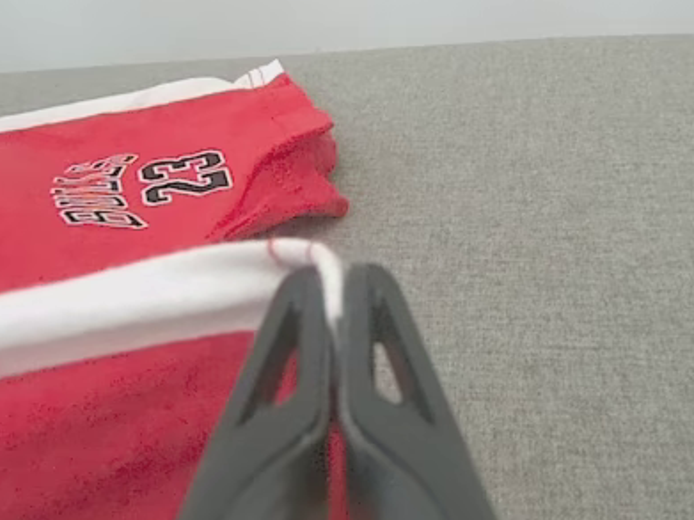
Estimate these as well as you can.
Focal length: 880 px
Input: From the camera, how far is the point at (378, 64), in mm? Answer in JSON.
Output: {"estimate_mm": 433}
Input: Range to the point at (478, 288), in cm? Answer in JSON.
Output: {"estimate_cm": 26.2}
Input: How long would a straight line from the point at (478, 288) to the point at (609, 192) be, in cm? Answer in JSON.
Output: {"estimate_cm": 6.9}
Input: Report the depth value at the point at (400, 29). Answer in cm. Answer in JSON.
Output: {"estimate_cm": 63.0}
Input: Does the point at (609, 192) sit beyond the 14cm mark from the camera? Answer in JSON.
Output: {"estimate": true}
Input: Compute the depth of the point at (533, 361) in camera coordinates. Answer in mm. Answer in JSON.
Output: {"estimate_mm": 234}
